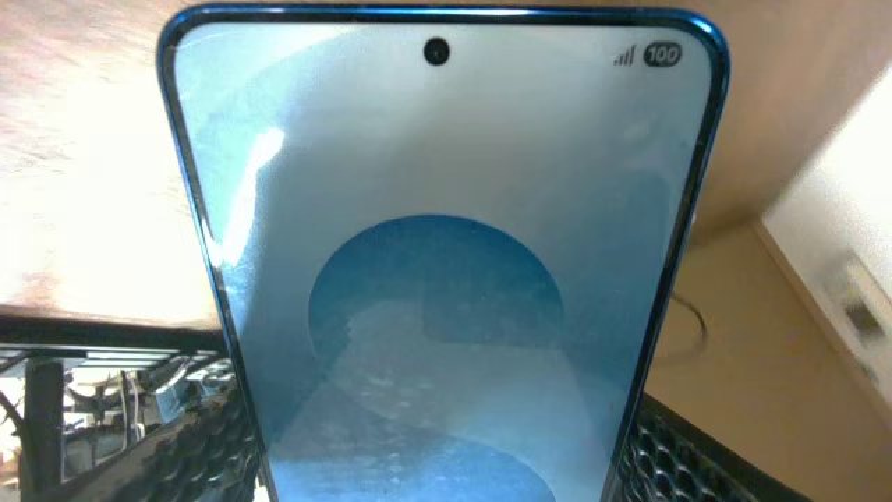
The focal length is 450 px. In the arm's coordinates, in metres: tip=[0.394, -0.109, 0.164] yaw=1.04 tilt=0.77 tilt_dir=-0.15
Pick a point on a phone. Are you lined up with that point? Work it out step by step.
Phone: at (443, 154)
Where the gripper would land, going straight down: (442, 411)
Offset right in the image ≈ 0.011 m
Offset up in the image ≈ 0.047 m
Image right, in the arm's axes = (cos(yaw), sin(yaw)) = (cos(1.04), sin(1.04)) = (0.506, 0.862)
Image up, in the arm's axes = (-sin(yaw), cos(yaw)) = (-0.862, 0.506)
Move = offset right × image right + offset up × image up = 0.011 × (0.506, 0.862) + 0.047 × (-0.862, 0.506) = (-0.035, 0.033) m
New position = tip + move = (0.394, -0.109) + (-0.035, 0.033) = (0.359, -0.076) m
Distance to move = √((-0.035)² + 0.033²) = 0.048 m
Lined up (within 0.02 m)? 0.048 ≥ 0.02, so no
